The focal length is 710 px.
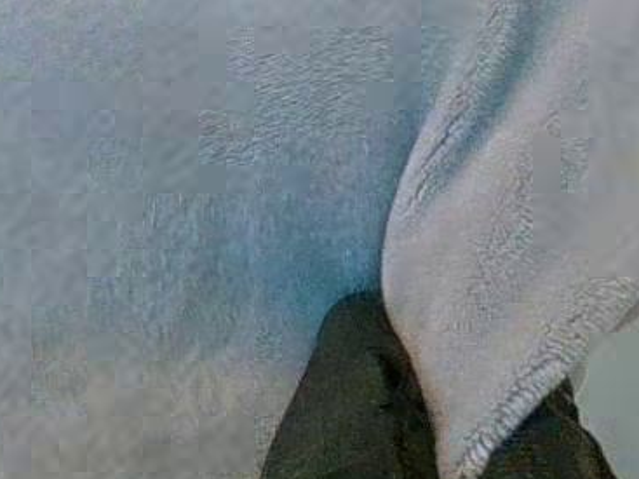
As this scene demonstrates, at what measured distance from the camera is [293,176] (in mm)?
99

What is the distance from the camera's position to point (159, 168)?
0.319ft

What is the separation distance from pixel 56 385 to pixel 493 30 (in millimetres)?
72

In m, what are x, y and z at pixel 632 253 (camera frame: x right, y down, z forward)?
(0.035, 0.002, 0.078)

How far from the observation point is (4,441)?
0.251 ft

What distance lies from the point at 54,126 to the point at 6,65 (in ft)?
0.038

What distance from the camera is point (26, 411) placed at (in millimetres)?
79

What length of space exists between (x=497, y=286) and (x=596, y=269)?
1.1cm

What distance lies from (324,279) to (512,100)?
0.113ft

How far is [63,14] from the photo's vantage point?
0.104 metres

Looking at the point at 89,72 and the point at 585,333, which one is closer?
the point at 585,333

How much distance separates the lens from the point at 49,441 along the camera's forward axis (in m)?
0.077

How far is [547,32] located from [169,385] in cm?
6.8

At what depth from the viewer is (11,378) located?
8.1 cm

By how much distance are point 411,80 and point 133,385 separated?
2.14 inches

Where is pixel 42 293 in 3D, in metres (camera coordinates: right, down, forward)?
(-0.033, 0.007, 0.087)

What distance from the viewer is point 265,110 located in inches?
3.97

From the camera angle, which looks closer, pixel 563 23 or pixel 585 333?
pixel 585 333

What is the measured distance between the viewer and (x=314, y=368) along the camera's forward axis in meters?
0.079

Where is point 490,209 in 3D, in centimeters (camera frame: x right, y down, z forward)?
(2.0, -0.3, 8.5)
